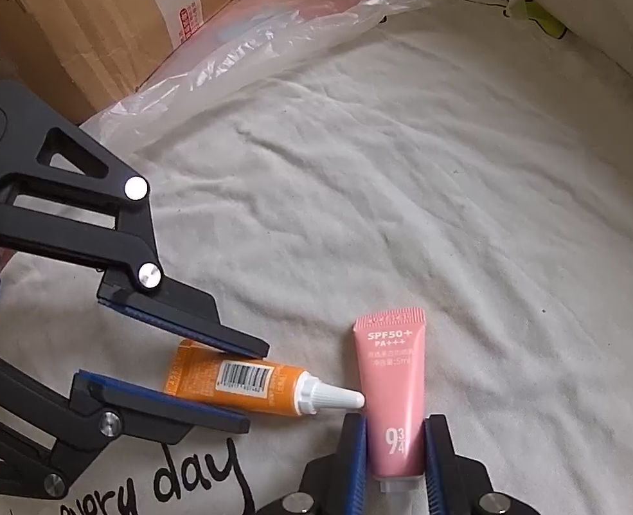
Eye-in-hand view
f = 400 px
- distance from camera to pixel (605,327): 4.5 inches
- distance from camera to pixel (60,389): 6.4 inches
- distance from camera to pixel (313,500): 2.8 inches
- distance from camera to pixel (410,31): 8.9 inches
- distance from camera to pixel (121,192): 4.4 inches
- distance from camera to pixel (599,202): 5.4 inches
